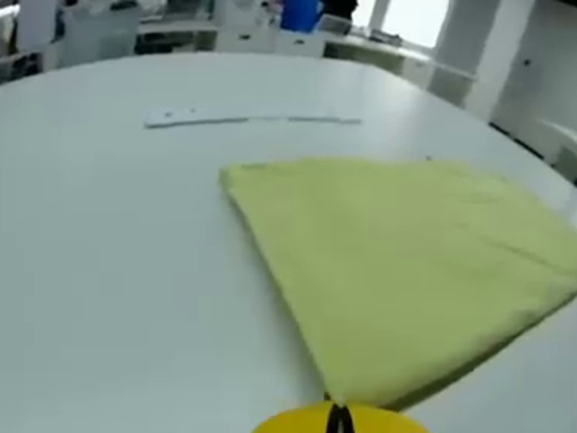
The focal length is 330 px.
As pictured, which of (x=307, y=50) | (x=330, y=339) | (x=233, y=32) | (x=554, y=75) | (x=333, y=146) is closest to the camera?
(x=330, y=339)

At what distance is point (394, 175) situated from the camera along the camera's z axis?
31.4cm

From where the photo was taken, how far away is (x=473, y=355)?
15.0 cm

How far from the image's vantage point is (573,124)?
3121 mm

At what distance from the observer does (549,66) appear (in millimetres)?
3259

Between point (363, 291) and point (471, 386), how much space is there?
0.261 ft

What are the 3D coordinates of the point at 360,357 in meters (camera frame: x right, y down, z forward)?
(0.031, 0.062, 0.136)

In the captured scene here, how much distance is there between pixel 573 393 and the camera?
0.128 metres

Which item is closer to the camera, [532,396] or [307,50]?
[532,396]

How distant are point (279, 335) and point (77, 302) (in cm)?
11.4

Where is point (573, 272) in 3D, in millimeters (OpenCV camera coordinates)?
(268, 44, 227)

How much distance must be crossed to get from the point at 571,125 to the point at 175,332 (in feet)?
16.438

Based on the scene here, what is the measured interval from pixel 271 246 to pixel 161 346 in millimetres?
90

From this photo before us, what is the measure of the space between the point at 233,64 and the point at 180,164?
0.522 m

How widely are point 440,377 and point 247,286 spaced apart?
0.113 meters

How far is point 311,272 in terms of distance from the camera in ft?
0.608

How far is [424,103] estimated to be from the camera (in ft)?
2.295

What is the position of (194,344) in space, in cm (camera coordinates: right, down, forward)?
(-4.6, 5.8, 14.5)

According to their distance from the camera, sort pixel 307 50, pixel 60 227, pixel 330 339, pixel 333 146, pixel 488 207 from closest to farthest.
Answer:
pixel 330 339 < pixel 60 227 < pixel 488 207 < pixel 333 146 < pixel 307 50

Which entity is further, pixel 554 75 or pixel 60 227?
pixel 554 75

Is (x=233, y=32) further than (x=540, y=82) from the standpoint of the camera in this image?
No

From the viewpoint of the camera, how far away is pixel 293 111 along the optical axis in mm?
446

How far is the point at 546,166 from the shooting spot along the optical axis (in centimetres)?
55.5
